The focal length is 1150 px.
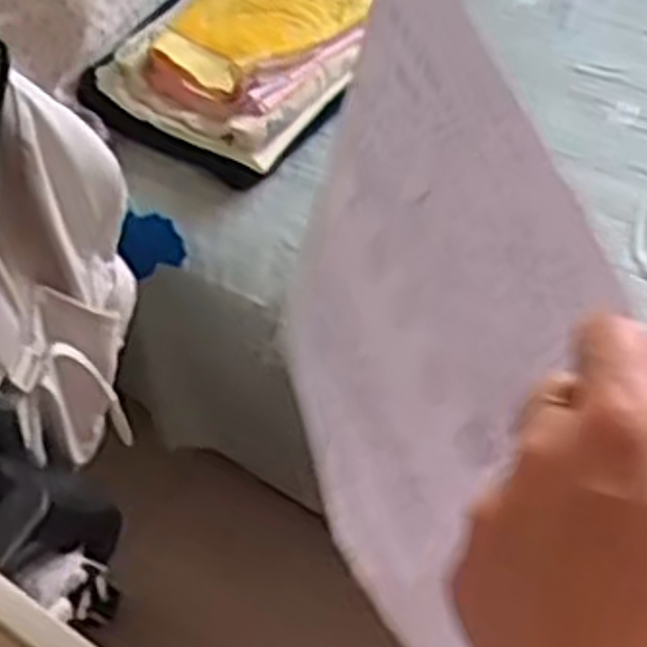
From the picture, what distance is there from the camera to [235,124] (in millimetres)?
1201

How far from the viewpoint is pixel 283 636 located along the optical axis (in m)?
1.45

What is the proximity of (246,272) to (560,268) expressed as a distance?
2.668 feet

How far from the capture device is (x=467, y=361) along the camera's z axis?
1.517 ft

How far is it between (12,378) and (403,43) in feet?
1.57

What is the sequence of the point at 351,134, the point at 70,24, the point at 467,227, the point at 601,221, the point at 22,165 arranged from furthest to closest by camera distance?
the point at 70,24, the point at 601,221, the point at 22,165, the point at 351,134, the point at 467,227

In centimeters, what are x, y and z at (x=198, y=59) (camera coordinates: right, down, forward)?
(-13.8, -29.2, 124.7)

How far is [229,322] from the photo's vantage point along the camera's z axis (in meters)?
1.22

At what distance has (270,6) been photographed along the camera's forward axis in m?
1.30

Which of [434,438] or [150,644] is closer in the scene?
[434,438]

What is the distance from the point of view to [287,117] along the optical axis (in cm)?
120.9

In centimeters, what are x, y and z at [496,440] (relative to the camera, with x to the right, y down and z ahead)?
(6.8, 4.5, 45.3)

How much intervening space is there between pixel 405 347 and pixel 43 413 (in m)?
0.59

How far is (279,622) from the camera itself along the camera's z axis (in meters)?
1.45

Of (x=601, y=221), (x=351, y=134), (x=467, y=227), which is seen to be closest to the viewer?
(x=467, y=227)

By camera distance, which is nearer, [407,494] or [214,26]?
[407,494]

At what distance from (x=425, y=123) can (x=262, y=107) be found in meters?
0.77

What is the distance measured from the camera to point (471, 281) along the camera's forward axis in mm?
452

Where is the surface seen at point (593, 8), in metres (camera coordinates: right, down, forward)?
(0.336, -0.390, 1.393)

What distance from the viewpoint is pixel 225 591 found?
1.45 meters

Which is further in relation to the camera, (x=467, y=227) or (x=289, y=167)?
(x=289, y=167)

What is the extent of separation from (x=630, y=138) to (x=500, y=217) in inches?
34.95

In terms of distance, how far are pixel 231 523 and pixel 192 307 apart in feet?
1.11
